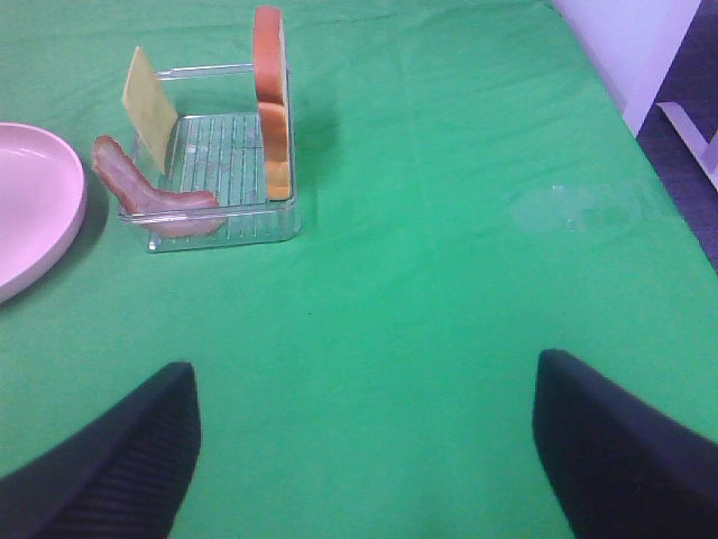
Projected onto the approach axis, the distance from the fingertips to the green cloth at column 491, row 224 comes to 341 millimeters.
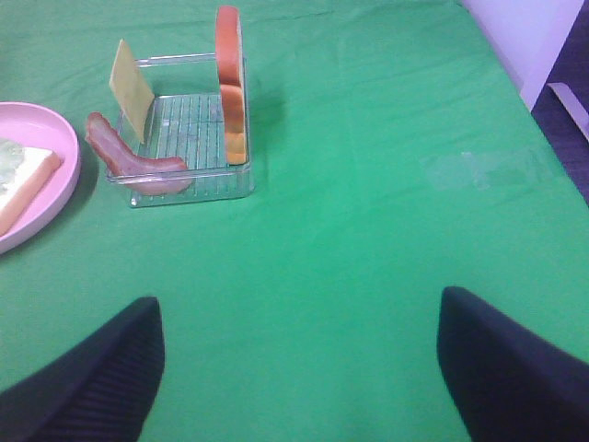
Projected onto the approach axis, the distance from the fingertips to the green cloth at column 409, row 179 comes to 345 millimeters.
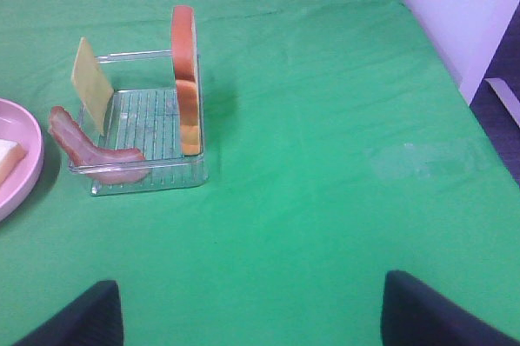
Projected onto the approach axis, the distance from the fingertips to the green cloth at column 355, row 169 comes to 345 millimeters.
